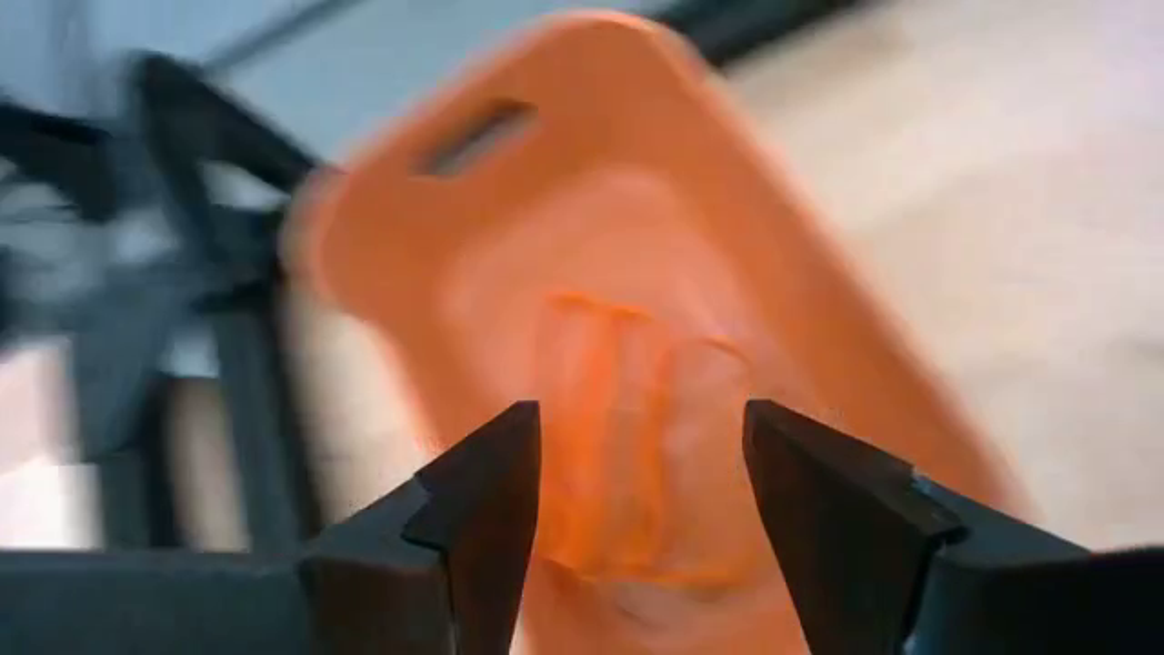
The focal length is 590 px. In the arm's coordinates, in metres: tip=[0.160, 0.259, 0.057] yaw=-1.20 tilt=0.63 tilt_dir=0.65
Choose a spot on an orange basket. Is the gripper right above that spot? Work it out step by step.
Orange basket: pixel (564, 235)
Where the gripper would land: (667, 453)
Gap right in the picture: about -0.028 m
Gap up in the picture: about 0.068 m
Picture right, in the arm's axes = (cos(yaw), sin(yaw)) = (cos(-1.20), sin(-1.20)) = (0.362, -0.932)
Picture up, in the arm's axes = (-sin(yaw), cos(yaw)) = (0.932, 0.362)
Move = gap right * picture right + gap up * picture up = -0.028 * (0.362, -0.932) + 0.068 * (0.932, 0.362) = (0.053, 0.051) m
New position = tip + move = (0.160, 0.259) + (0.053, 0.051) = (0.213, 0.310) m
Length of the move = sqrt(0.053^2 + 0.051^2) = 0.074 m
Lined up (within 0.02 m)? 0.074 >= 0.02, so no
